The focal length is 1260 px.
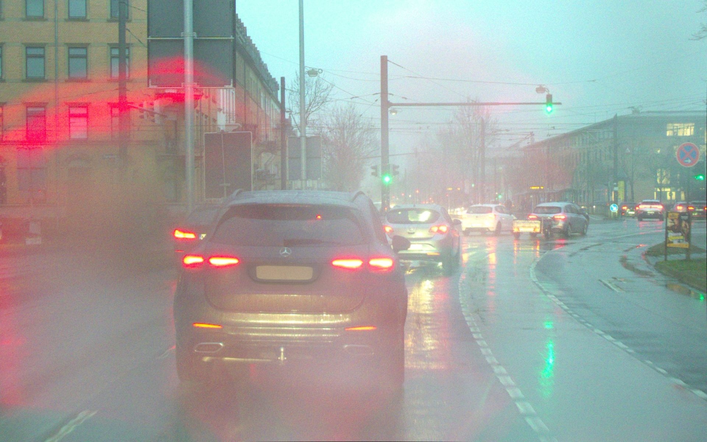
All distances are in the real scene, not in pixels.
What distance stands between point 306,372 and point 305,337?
250 mm

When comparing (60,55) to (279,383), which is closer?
(279,383)

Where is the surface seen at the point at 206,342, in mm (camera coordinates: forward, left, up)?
(9265, 1060, -917)

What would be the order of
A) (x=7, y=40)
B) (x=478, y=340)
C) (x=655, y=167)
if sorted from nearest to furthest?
(x=478, y=340) < (x=655, y=167) < (x=7, y=40)

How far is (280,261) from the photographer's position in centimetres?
928

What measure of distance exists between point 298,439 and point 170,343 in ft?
3.82

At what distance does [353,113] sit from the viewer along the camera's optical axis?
30.5 ft

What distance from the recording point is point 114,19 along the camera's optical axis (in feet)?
236

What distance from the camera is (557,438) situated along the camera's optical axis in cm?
856

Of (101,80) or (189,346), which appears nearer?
(189,346)

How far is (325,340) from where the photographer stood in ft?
30.2

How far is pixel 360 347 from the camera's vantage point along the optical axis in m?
9.25

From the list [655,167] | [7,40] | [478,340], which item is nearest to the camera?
[478,340]

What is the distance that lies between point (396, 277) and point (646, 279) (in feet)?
74.1

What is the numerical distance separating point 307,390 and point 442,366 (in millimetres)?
1006

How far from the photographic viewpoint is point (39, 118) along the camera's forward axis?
71.3 metres

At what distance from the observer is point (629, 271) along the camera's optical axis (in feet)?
101

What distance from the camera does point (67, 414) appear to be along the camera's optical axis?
9131mm

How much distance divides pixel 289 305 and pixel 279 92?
155 centimetres

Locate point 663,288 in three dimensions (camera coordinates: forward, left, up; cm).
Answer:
(3064, -759, -175)

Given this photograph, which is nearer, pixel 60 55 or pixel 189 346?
pixel 189 346

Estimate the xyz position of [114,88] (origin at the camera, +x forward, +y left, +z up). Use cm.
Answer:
(7178, 1348, 725)

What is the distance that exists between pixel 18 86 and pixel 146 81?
7.10 m
